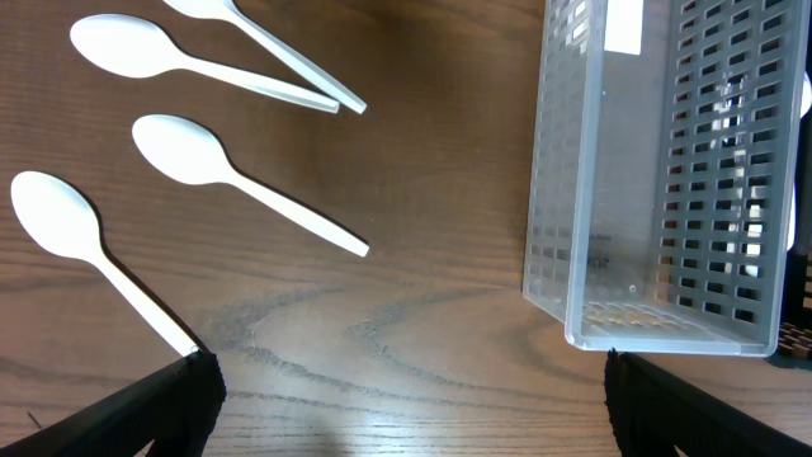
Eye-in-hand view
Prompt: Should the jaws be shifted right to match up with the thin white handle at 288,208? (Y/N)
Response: N.

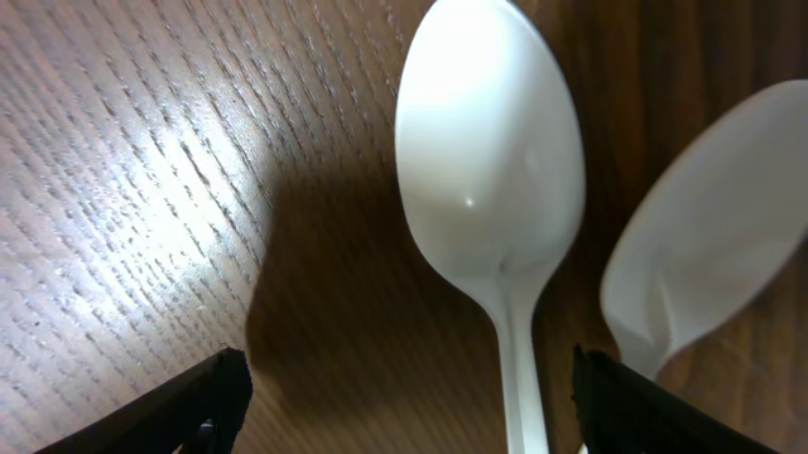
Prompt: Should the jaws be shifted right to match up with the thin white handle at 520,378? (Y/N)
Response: Y.

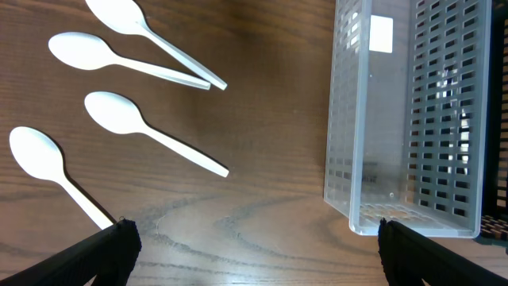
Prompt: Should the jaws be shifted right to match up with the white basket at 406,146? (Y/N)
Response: Y.

